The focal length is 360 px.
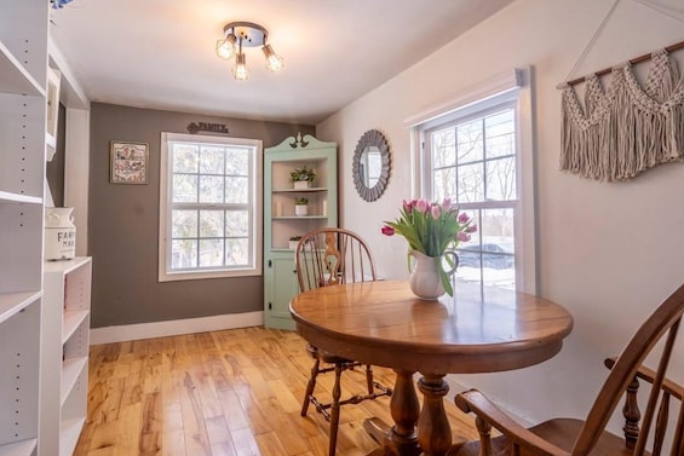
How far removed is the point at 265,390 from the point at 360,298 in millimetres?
1247

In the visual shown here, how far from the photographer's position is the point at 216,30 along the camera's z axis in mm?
2154

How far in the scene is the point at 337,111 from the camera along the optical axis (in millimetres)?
3774

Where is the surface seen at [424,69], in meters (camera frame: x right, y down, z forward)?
(0.57, -1.11, 2.57)

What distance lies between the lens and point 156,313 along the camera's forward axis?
11.3 ft

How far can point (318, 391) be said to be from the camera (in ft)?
7.66

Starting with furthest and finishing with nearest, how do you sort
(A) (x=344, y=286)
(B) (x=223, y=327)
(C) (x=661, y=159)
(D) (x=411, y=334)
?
(B) (x=223, y=327)
(A) (x=344, y=286)
(C) (x=661, y=159)
(D) (x=411, y=334)

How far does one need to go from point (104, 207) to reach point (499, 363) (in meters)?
3.52

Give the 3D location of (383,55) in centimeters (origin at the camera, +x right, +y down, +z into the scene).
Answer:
(28, -119, 251)

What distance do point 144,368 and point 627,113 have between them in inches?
129

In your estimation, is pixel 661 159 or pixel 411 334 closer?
pixel 411 334

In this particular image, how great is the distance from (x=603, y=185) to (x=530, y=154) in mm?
374

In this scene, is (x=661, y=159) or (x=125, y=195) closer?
(x=661, y=159)

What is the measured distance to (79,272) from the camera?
6.62ft

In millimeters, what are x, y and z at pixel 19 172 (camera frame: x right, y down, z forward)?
(-986, -170, 1071)

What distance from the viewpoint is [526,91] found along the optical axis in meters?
1.88

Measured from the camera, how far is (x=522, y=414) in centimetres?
189

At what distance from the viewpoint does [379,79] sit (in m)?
2.94

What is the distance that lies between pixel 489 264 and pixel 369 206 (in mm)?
1306

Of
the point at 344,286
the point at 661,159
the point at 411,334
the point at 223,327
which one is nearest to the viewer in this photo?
the point at 411,334

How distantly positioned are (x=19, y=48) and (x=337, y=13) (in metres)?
1.48

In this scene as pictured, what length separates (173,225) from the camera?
3.57m

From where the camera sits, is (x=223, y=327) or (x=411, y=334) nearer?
(x=411, y=334)
